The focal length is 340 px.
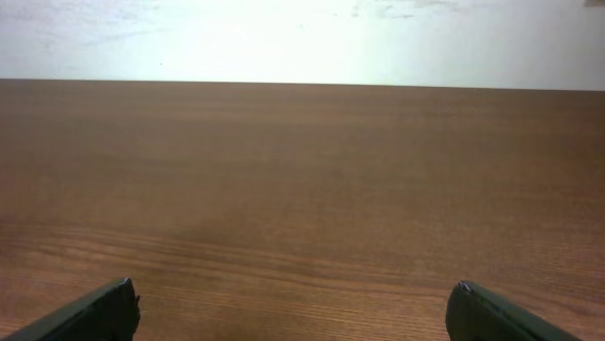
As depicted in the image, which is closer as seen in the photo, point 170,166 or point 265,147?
point 170,166

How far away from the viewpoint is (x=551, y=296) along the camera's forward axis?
0.870 ft

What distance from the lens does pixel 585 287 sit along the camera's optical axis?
0.271 meters

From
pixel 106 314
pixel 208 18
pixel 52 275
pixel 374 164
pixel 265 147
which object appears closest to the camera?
pixel 106 314

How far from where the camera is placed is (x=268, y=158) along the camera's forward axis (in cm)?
42.5

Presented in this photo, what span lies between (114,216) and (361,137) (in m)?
0.315

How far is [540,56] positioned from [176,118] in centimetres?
58.6

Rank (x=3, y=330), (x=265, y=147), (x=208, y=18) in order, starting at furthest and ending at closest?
(x=208, y=18) > (x=265, y=147) > (x=3, y=330)

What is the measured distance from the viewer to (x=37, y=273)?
11.36 inches

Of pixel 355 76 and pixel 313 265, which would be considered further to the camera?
pixel 355 76

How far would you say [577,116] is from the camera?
494 mm

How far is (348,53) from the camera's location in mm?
573

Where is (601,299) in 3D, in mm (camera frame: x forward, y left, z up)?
(263, -231, -99)

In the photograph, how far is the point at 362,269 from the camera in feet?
0.949

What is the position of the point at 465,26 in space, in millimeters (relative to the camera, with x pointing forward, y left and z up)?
(528, -253, 224)

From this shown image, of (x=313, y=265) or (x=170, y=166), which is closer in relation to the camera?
(x=313, y=265)

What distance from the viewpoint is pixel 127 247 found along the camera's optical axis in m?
0.312

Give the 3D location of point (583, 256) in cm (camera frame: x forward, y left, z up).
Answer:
(29.5, -24.4, -7.5)

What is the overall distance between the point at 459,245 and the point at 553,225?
99 mm

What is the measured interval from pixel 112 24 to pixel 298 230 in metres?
0.533

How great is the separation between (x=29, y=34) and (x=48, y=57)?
0.046 m

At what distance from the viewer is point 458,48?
1.797 ft

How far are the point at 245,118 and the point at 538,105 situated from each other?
45.0 cm
